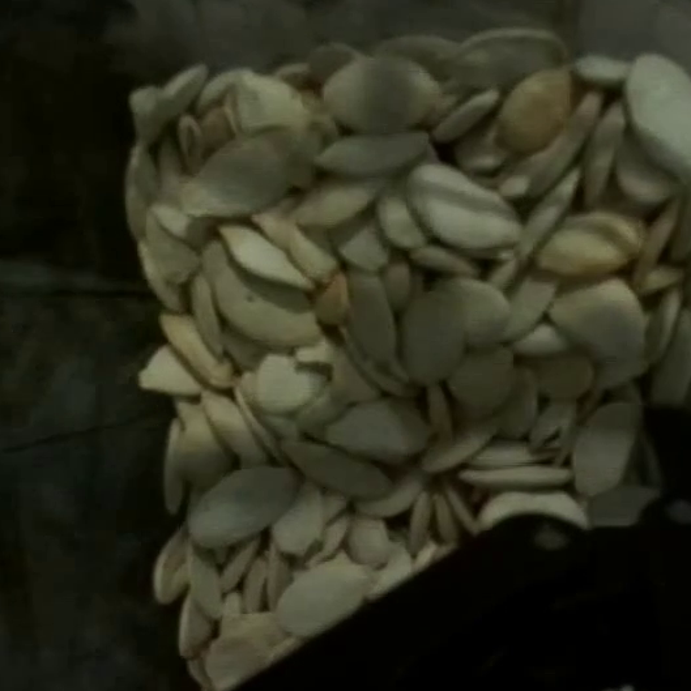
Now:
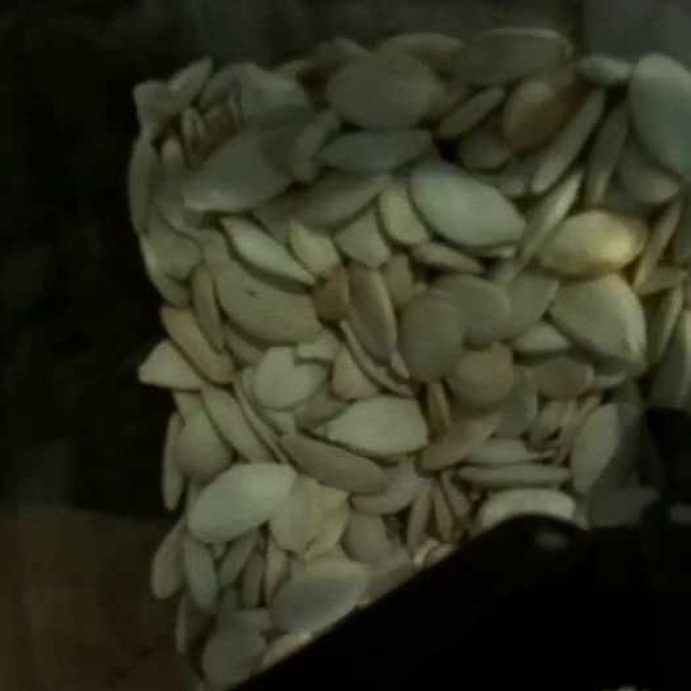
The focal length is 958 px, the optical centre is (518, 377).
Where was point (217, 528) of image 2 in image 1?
moved
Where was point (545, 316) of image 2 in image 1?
moved
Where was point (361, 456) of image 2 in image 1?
moved
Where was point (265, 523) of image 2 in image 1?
moved
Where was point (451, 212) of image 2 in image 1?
moved
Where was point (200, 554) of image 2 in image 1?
moved
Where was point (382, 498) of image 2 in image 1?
moved
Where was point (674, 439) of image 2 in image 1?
on the gripper
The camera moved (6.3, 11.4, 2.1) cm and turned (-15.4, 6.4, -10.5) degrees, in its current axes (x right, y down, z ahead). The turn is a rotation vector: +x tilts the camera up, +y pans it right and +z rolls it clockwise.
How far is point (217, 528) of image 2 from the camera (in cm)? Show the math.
Match in image 1: it moved, so can't triangulate
Depth: about 19.5 cm
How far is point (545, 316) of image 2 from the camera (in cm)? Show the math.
Match in image 1: it moved, so can't triangulate
Depth: about 18.8 cm
